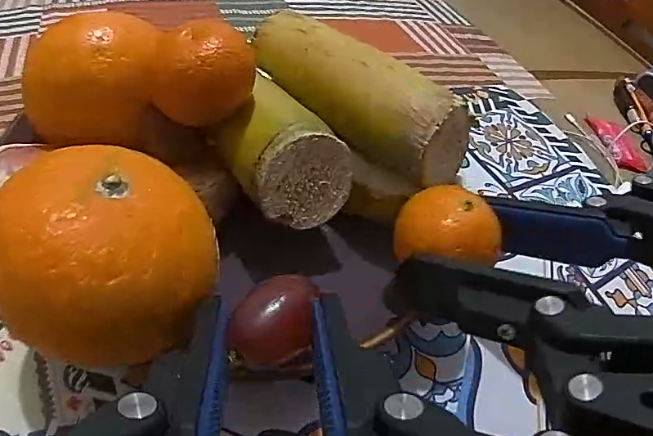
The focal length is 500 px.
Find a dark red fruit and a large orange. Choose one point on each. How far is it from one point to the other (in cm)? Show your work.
Dark red fruit: pixel (270, 325), depth ≈ 11.5 cm
Large orange: pixel (98, 251), depth ≈ 10.6 cm
Offset across the image ≈ 4.2 cm
Depth offset = 11.5 - 10.6 = 0.9 cm
Distance = √(offset across the image² + depth offset²) = √(4.2² + 0.9²) = 4.3 cm
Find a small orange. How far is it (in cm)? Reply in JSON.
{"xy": [447, 222], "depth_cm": 13.8}
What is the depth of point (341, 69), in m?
0.181
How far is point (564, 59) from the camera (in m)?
0.898
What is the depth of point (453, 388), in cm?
15.9
